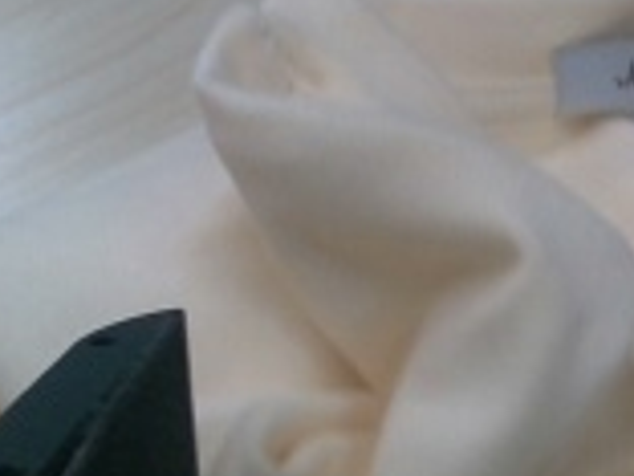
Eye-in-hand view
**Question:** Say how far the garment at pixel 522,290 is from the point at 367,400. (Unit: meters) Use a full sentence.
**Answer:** The estimated distance from the point at 367,400 to the garment at pixel 522,290 is 0.029 meters.

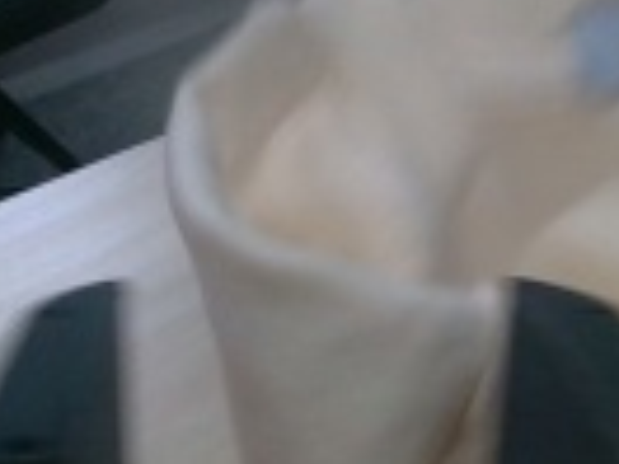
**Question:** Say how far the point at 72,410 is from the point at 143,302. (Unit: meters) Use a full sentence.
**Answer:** The estimated distance from the point at 143,302 to the point at 72,410 is 0.222 meters.

